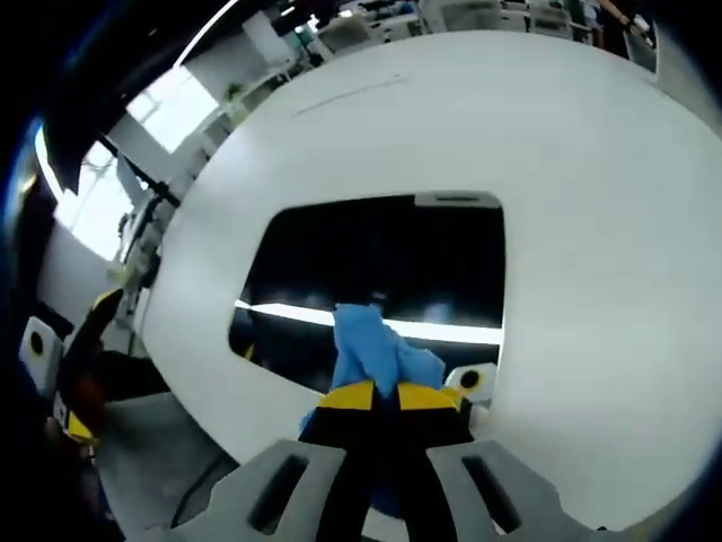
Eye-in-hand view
In this image, the depth of the spot at pixel column 301, row 110 is roughly 0.429 metres.
Seen from the camera, the spot at pixel column 249, row 104 lies at a depth of 2.543 metres.
In this image, the depth of the spot at pixel column 517, row 298 is roughly 0.124 metres.
The real-world distance between the spot at pixel column 249, row 104 and the spot at pixel column 517, row 298 is approximately 4.096 metres.
The range from the camera to the spot at pixel column 464, row 329 is 0.125 metres.
The distance from the camera to the spot at pixel column 306, row 203 comes out to 0.237 metres.
The range from the camera to the spot at pixel column 320, row 158 is 0.272 metres.
